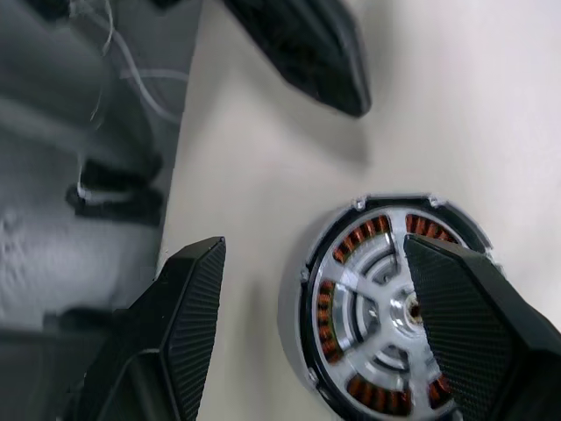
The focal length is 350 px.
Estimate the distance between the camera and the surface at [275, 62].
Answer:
115 millimetres.
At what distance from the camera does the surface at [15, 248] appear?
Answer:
788 millimetres.
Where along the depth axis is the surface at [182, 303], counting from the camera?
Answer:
66 millimetres.
